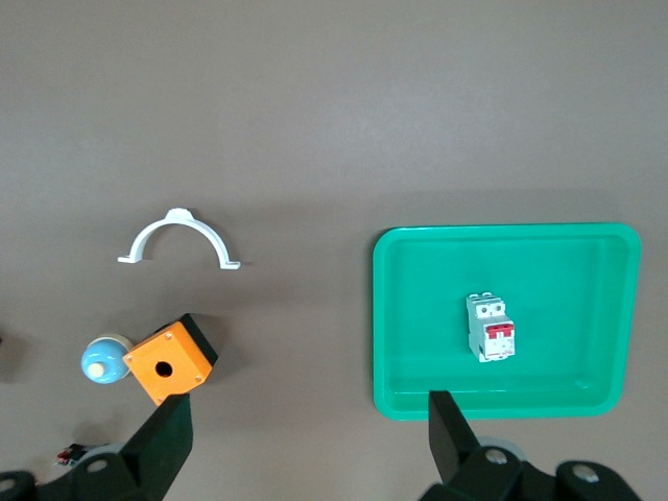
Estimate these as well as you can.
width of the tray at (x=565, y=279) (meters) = 0.33
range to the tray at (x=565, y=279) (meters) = 0.53
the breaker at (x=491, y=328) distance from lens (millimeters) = 473
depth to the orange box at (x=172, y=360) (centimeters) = 49
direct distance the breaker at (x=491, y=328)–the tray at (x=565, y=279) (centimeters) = 14
